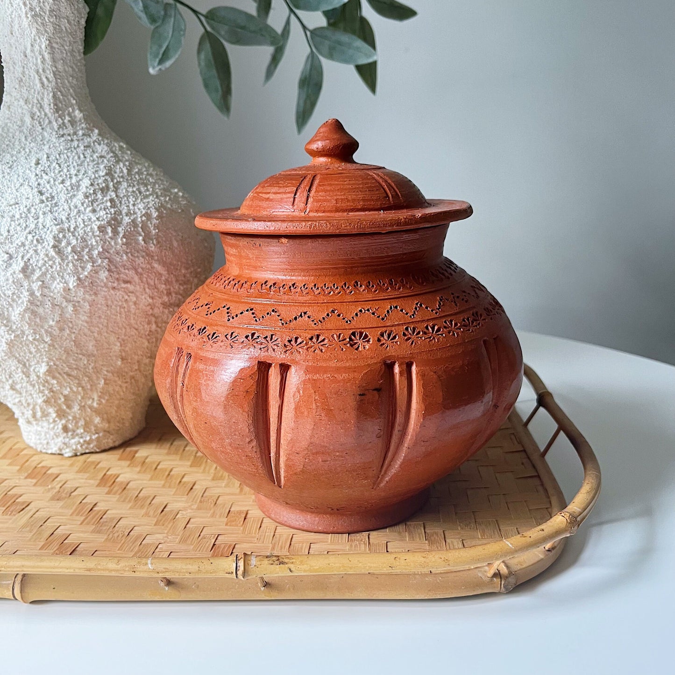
What is the distance between the camera and the pot base foot in mm? Answer: 606
How distant is the terracotta pot at column 337, row 345 from the lid rim at column 330, row 219 in mm? Answer: 65
Say the depth of the terracotta pot. Report lengths in mm. Answer: 537
Find the depth of the lid rim. Report lengths in mm. Answer: 537
